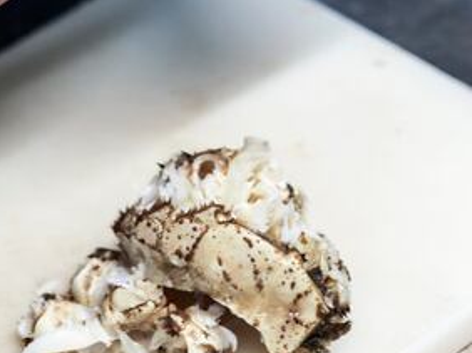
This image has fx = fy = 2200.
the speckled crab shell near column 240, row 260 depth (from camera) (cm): 62.7
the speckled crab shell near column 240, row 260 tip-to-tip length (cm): 6.9
